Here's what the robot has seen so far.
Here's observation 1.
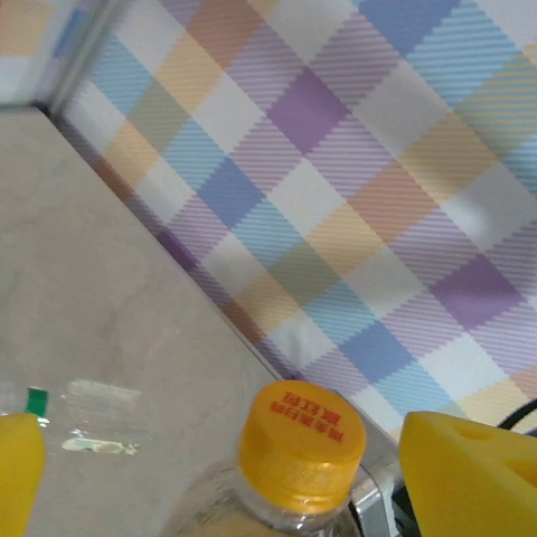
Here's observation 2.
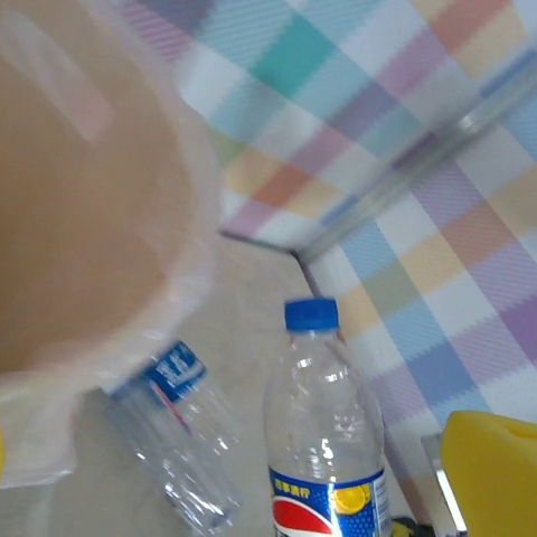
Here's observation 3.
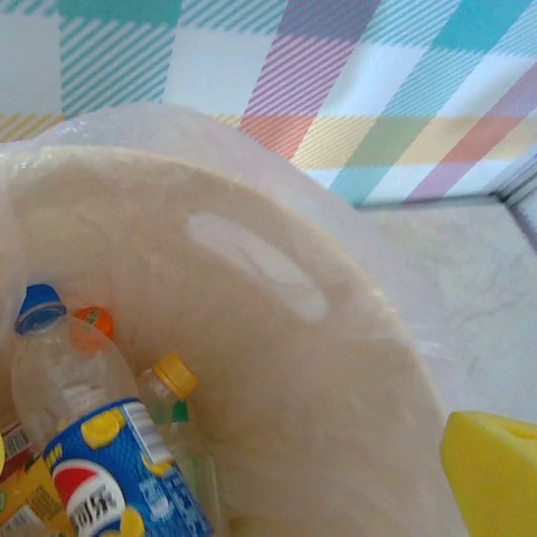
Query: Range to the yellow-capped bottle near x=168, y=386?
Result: Roughly 29.5 centimetres from the viewpoint.
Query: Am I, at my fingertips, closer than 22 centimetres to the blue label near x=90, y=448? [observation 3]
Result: Yes
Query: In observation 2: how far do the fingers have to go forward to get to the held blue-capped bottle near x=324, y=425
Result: Approximately 10.9 centimetres.
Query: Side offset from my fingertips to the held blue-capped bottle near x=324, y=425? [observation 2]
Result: Maybe 5.8 centimetres right.
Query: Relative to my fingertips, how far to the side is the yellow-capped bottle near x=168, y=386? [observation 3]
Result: 3.3 centimetres left, roughly.
